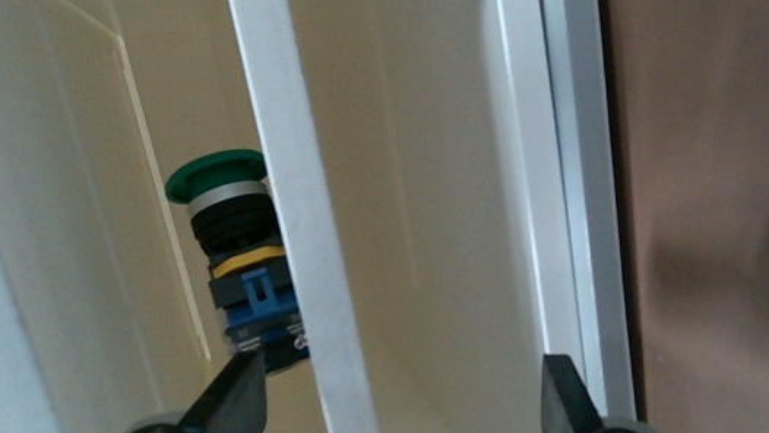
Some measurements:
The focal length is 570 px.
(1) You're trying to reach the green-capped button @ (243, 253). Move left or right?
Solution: Left
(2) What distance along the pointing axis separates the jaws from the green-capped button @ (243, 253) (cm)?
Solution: 2.5 centimeters
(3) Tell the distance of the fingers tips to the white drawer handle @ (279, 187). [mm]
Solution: 75 millimeters
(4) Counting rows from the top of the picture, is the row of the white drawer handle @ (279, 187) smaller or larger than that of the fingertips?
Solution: Smaller
